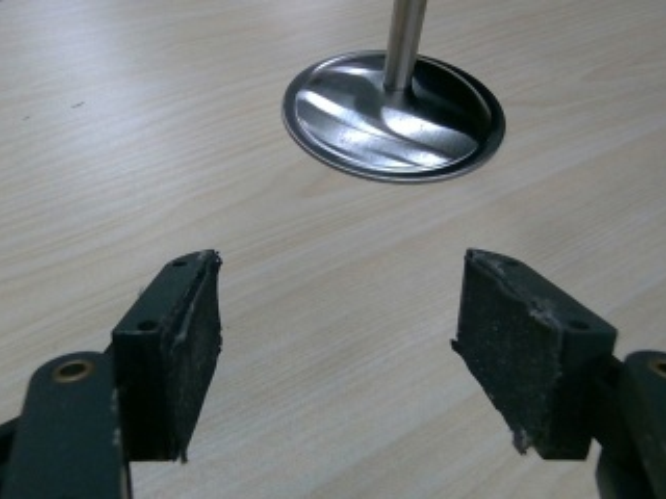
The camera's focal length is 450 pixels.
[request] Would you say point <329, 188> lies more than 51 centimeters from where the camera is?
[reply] no
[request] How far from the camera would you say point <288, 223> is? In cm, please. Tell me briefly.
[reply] 24.4 centimeters, roughly.
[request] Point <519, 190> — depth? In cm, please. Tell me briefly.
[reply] The depth is 28.0 centimeters.
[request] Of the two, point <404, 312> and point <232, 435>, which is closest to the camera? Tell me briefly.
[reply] point <232, 435>
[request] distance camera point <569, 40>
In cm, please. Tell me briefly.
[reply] The camera is 41.1 centimeters from point <569, 40>.
